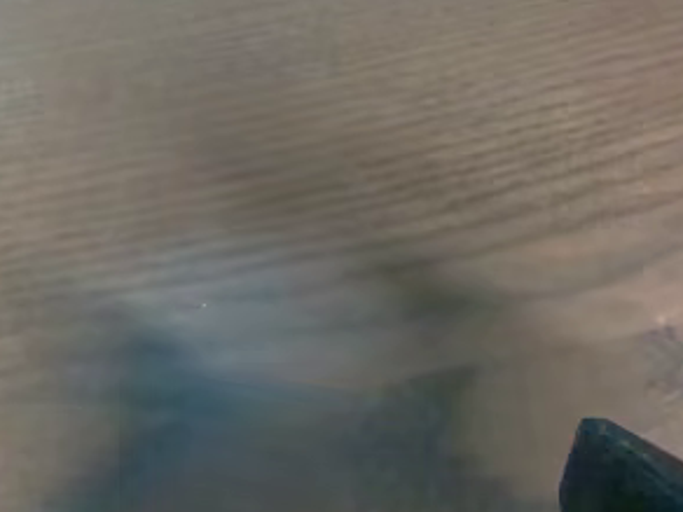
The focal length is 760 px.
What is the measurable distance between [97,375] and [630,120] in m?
0.186

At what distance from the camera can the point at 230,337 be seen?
211mm

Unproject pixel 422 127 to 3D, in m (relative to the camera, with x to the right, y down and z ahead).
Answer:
(0.025, -0.042, 0.253)

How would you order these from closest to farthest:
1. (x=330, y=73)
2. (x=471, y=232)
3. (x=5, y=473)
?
(x=5, y=473) → (x=471, y=232) → (x=330, y=73)

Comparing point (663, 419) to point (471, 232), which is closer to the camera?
point (663, 419)

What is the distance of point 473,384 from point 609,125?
0.103 meters

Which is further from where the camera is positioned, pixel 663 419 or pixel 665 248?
pixel 665 248

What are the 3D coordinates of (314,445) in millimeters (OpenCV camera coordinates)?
(-8, 48, 200)

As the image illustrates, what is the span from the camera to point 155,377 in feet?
0.664

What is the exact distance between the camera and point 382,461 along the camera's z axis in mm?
201

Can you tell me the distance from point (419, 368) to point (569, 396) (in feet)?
0.125

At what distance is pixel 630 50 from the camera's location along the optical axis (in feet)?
0.915

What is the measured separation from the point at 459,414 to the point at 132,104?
14.0 cm

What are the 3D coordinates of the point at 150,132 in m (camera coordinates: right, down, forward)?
(-0.062, -0.041, 0.241)

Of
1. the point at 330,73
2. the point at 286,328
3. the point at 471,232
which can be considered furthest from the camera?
the point at 330,73

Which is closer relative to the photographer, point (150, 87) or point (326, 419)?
point (326, 419)

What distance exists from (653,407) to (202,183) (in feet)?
0.449

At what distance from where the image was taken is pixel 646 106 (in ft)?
0.876

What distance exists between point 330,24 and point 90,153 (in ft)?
0.325

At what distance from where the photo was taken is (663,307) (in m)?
0.232

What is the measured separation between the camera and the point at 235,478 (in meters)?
0.193

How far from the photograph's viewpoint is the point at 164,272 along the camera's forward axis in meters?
0.217

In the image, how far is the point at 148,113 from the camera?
0.802 feet
